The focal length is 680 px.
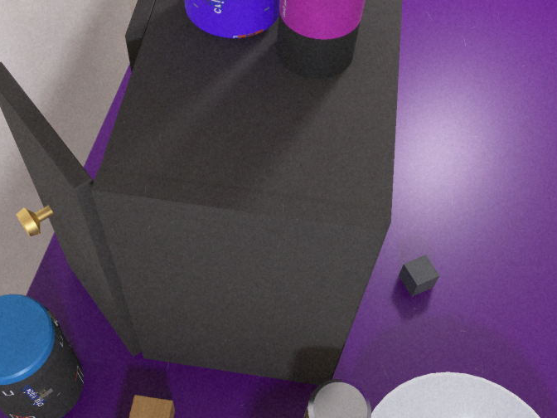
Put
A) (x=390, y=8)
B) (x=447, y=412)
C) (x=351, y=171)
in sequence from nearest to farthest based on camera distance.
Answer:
(x=351, y=171) → (x=390, y=8) → (x=447, y=412)

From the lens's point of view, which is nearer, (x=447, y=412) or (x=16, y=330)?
(x=16, y=330)

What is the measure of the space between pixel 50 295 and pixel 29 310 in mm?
161

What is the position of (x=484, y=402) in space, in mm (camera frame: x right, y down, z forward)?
(203, 191, 677)

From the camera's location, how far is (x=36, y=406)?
0.622m

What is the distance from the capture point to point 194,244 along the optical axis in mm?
493

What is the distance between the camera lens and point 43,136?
471mm

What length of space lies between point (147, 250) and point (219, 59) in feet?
0.506

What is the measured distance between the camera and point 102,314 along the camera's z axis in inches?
29.17

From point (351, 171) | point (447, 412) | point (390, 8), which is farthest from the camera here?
point (447, 412)

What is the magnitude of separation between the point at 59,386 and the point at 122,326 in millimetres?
77

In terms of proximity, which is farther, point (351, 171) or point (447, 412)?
point (447, 412)

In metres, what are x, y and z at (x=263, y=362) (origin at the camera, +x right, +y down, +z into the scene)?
(-0.015, 0.153, 0.680)

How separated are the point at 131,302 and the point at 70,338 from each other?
167 millimetres

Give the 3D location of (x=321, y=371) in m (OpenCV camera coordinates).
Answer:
(0.042, 0.162, 0.679)

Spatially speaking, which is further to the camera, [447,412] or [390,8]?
[447,412]

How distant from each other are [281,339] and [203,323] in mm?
72

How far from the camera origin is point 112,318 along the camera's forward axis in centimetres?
68.5

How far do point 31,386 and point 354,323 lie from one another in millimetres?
342

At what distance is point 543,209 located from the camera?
84.8 cm

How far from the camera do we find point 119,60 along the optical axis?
1.737m

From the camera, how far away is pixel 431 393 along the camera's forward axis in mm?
679

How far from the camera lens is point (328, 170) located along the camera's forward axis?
46.9 centimetres
